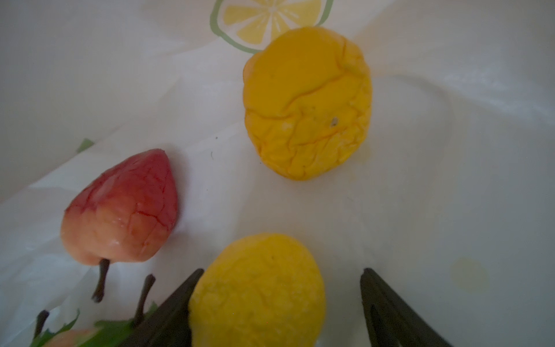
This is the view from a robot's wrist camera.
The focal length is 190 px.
distance left right from fingers to the yellow fake fruit at <238, 300>? Measure in cm. Left: 1.5 cm.
From this vantage point, how far off is the yellow fake fruit at <238, 300>? Measure in cm. 6.8 cm.
